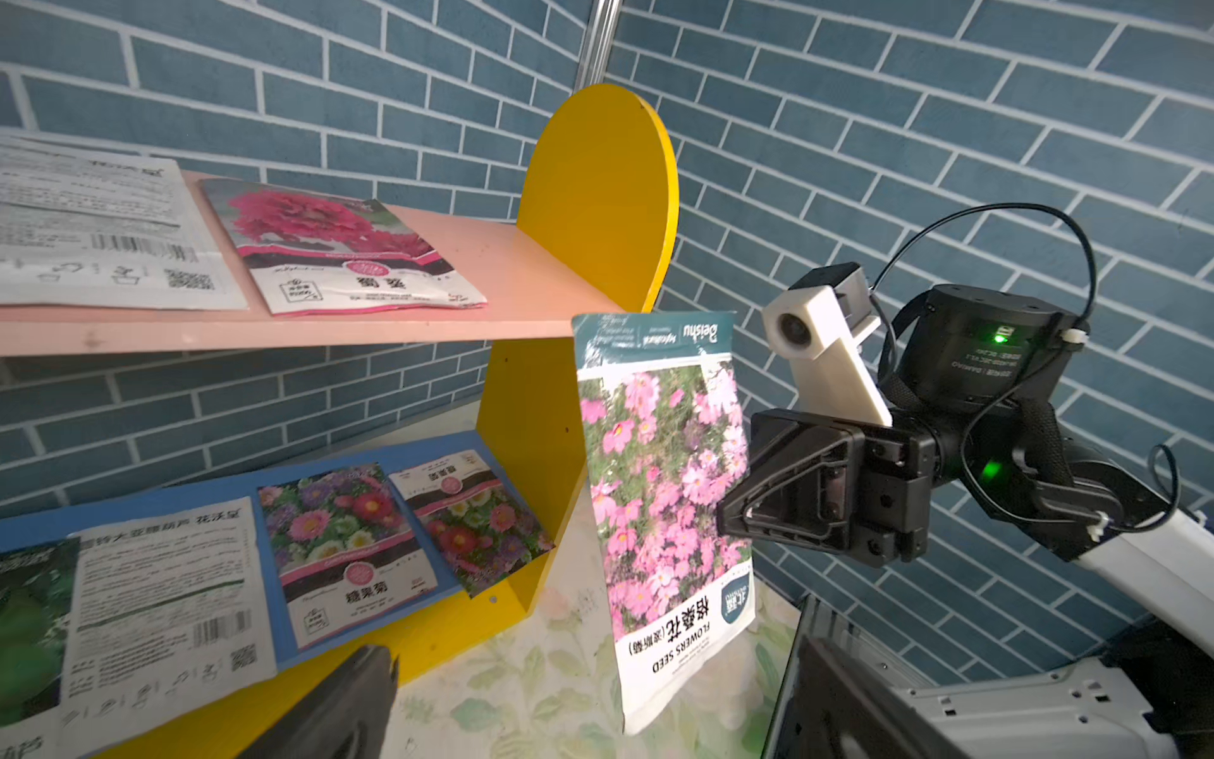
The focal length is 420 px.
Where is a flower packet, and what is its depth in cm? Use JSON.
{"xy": [664, 431], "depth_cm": 20.3}
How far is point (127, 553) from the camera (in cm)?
33.3
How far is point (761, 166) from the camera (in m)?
0.62
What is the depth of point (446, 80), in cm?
55.3
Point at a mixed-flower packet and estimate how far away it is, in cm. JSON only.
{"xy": [351, 562], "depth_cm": 39.0}
